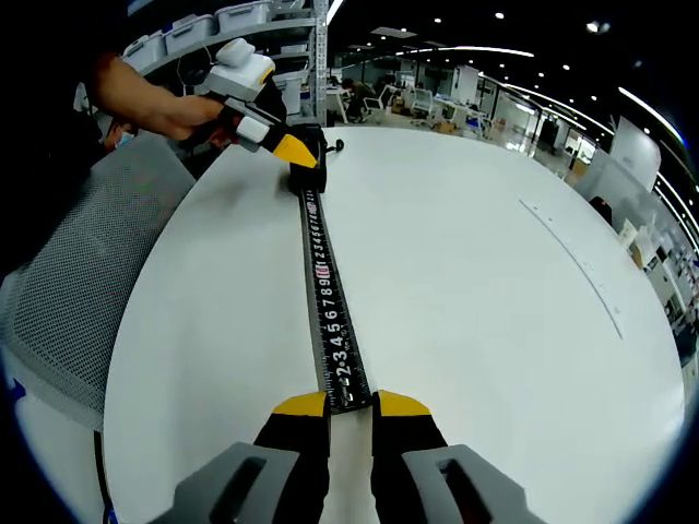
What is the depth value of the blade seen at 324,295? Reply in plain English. The depth at the blade seen at 324,295 is 163 mm.
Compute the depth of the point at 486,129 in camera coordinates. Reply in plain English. From the viewpoint of this photo, the point at 486,129 is 3342 mm away.
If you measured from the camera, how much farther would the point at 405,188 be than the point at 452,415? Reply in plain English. Along the viewing axis, the point at 405,188 lies beyond the point at 452,415 by 177 mm.
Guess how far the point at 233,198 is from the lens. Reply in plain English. By my estimate, the point at 233,198 is 277 mm from the camera.
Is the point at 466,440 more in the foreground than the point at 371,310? Yes
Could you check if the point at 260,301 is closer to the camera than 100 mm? No
